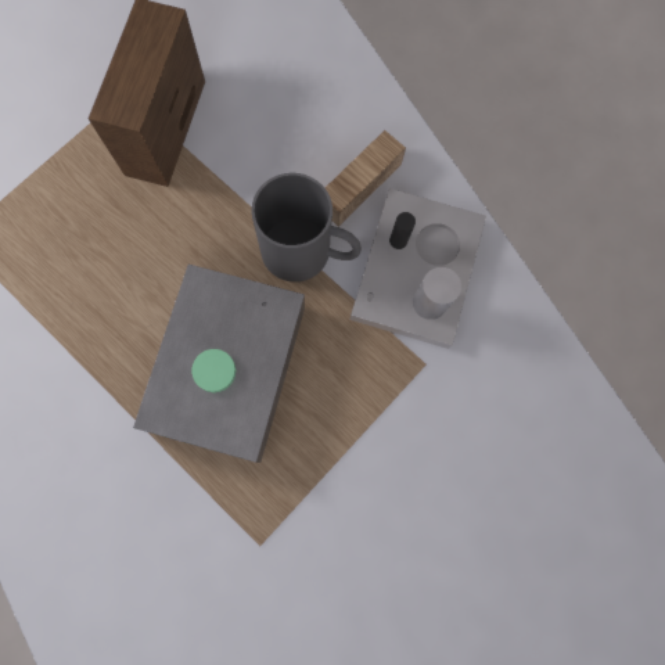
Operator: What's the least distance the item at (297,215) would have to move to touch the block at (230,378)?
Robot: 26 millimeters
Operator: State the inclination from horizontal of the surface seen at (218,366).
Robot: 0 deg
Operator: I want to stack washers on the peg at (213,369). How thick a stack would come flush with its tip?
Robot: 12 millimeters
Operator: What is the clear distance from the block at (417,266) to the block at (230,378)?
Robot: 54 millimeters
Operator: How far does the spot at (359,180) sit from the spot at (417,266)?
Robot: 120 millimeters
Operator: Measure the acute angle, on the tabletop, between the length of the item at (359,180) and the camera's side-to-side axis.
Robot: 47 deg
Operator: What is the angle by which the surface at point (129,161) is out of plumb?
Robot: 0 deg
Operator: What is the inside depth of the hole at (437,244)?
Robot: 9 millimeters
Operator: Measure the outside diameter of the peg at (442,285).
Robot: 40 millimeters
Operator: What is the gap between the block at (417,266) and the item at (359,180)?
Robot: 16 millimeters
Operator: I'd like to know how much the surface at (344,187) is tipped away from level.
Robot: 0 deg
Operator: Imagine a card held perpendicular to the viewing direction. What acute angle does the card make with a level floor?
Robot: 13 deg
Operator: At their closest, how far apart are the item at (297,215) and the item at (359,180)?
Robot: 16 millimeters
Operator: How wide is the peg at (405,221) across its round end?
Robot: 22 millimeters
